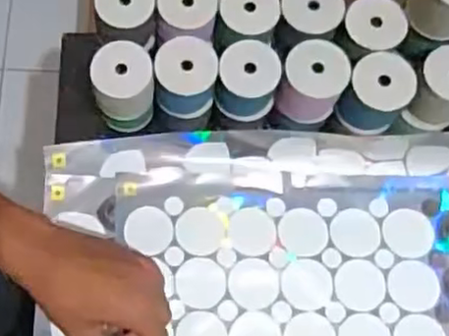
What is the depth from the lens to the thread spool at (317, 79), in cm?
61.9
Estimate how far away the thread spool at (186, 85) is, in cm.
61.9
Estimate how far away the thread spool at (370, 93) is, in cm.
61.0
